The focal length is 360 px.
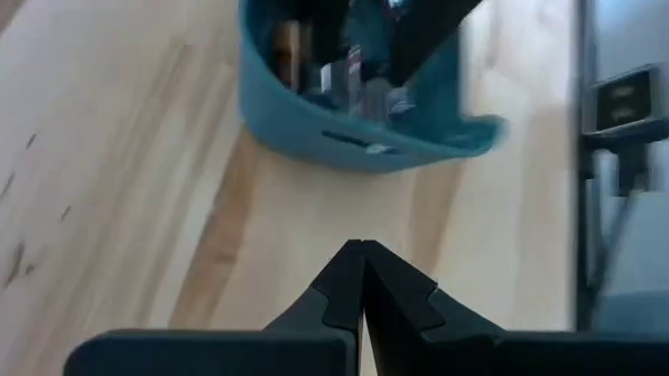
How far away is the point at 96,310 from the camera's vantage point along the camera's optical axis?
4.86 inches

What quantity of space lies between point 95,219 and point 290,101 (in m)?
0.083

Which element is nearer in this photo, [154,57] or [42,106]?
[42,106]

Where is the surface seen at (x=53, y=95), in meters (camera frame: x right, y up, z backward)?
(-0.103, 0.034, -0.132)

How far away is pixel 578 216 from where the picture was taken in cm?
26.0

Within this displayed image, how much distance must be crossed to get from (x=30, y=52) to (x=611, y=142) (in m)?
0.330

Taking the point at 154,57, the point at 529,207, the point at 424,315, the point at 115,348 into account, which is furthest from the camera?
the point at 529,207

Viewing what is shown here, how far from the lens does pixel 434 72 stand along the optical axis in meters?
0.184

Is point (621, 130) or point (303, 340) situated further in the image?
point (621, 130)

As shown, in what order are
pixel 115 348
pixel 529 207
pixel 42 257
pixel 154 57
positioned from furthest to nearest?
pixel 529 207
pixel 154 57
pixel 42 257
pixel 115 348

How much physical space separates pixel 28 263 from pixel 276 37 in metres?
0.122

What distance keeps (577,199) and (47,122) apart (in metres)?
0.313

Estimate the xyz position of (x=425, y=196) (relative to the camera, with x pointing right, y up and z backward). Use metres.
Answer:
(0.050, -0.005, -0.201)

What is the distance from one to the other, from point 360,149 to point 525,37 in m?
0.217

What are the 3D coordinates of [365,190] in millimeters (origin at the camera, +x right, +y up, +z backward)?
(16, -1, -184)

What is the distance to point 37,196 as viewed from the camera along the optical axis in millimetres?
123

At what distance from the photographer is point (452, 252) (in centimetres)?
20.1

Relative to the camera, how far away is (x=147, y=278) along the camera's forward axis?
5.22 inches

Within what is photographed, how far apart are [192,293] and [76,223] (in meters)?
0.048

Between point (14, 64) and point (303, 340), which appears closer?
point (303, 340)

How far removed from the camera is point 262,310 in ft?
0.488

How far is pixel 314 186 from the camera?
17.2 centimetres

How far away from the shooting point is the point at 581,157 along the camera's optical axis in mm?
270
